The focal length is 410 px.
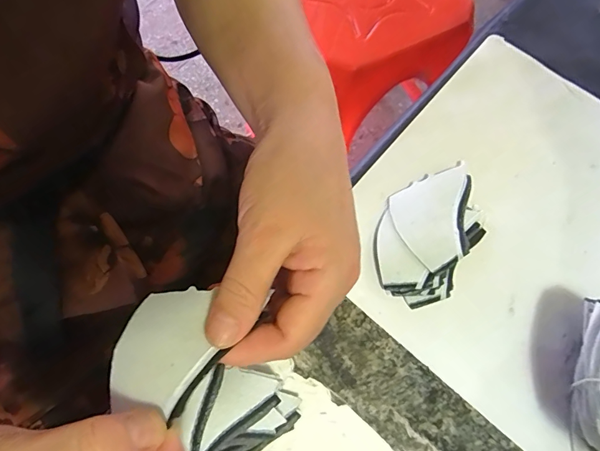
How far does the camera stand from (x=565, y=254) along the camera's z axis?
343 millimetres

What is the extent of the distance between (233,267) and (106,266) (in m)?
0.208

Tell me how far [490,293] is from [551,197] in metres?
0.103

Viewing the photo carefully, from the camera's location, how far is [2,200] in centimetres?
27.1

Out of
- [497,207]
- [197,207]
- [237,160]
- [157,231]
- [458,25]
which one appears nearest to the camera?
[497,207]

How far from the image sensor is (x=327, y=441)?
25.1 centimetres

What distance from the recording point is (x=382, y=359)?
27.3 centimetres

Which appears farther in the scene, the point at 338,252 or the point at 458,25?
the point at 458,25

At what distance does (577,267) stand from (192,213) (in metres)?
0.346

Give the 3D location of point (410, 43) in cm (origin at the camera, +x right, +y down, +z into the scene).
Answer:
(19.6, -32.6, 80.1)

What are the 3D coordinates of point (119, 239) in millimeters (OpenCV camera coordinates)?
(-155, 13, 343)

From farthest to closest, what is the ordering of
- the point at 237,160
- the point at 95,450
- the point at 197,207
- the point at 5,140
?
the point at 237,160 → the point at 197,207 → the point at 5,140 → the point at 95,450

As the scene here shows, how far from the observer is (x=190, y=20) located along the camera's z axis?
295 mm

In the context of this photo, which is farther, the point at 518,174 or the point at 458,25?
the point at 458,25

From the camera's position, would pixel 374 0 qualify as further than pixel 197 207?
Yes

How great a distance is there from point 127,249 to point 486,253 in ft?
0.976

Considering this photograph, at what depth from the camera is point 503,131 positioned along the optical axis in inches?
15.41

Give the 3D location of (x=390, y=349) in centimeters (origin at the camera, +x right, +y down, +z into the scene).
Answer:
(6.0, 8.4, 27.6)

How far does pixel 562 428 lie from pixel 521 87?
29.0 cm

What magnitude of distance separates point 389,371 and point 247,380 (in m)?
0.095

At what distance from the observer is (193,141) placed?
457 millimetres

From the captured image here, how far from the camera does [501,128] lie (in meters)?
0.393

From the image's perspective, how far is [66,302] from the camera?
34.7 cm
